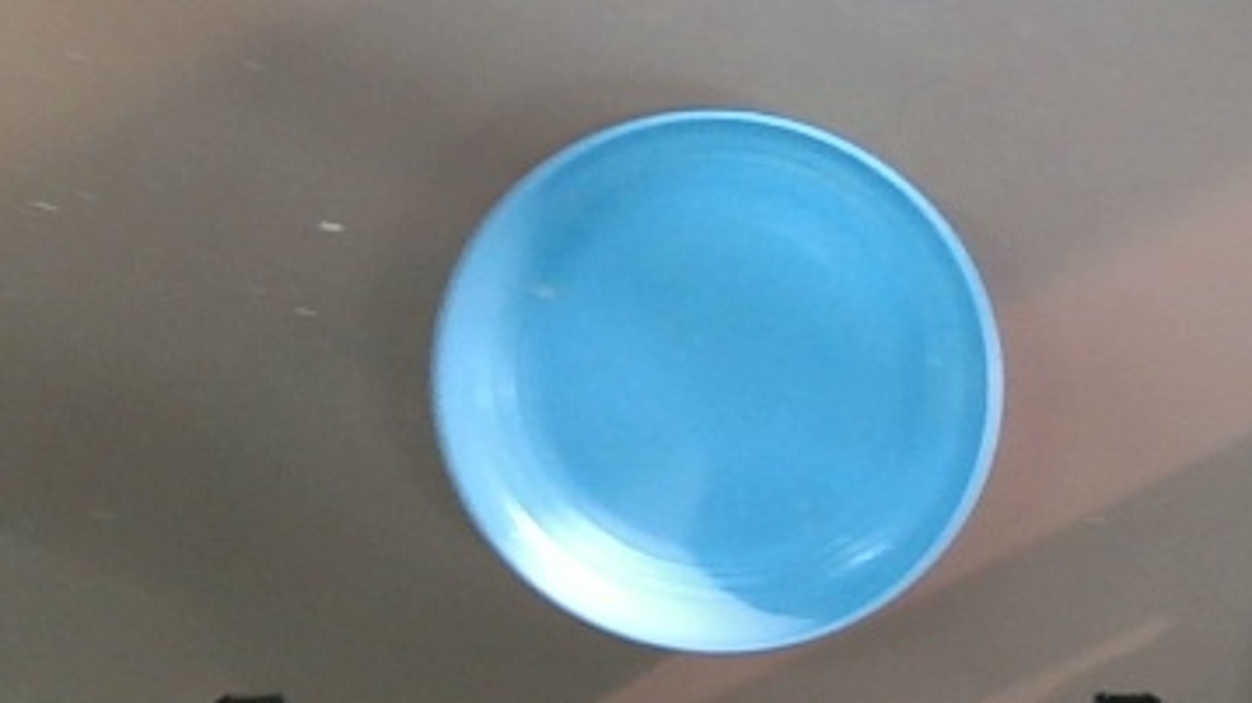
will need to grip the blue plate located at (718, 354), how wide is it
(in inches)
~7.9 in
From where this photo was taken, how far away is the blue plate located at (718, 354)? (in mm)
~499 mm
